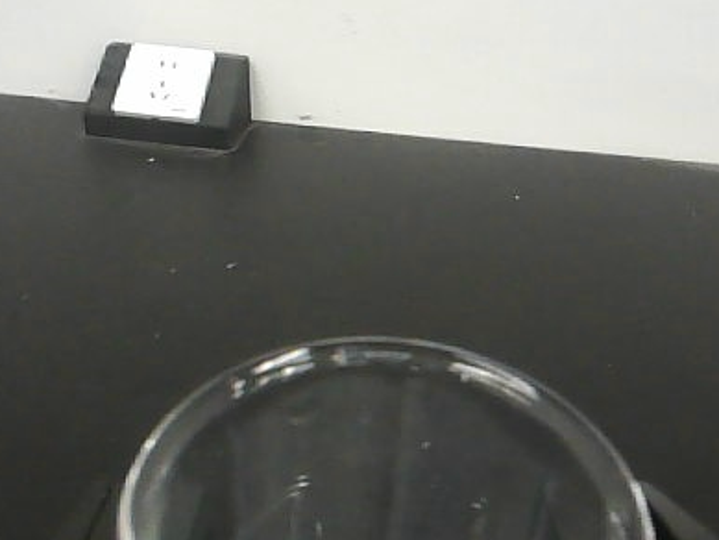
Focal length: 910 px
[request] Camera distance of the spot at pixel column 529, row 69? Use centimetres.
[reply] Approx. 91.7 cm
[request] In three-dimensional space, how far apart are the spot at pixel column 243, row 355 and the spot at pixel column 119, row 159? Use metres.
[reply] Approx. 0.343 m
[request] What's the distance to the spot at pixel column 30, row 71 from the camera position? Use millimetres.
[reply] Approx. 972 mm
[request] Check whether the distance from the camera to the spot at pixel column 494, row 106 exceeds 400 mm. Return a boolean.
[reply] True
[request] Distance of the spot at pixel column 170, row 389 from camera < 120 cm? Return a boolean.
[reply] True
